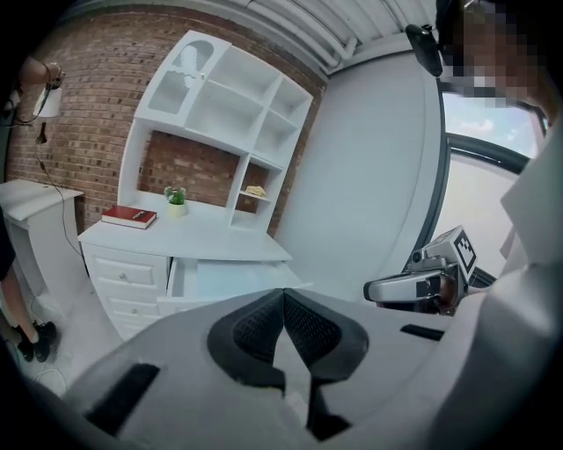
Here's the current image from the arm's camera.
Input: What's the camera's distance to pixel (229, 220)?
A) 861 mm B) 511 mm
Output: A
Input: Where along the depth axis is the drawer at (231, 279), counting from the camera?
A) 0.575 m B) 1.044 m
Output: A
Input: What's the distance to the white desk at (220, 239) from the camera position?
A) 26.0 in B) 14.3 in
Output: A
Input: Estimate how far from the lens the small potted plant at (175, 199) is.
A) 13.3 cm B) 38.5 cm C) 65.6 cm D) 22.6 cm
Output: C
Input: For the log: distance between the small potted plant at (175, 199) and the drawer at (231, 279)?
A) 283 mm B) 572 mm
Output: B
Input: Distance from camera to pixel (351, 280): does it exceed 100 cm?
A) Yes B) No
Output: B
